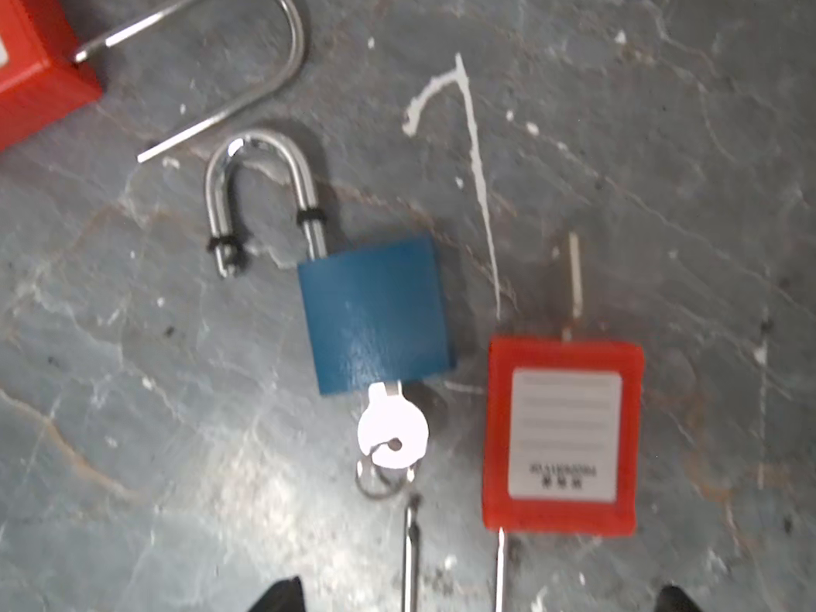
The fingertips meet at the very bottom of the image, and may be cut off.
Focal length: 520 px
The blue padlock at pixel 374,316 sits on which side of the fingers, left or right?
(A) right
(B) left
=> B
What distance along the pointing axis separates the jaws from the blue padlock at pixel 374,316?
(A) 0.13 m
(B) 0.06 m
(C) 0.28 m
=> B
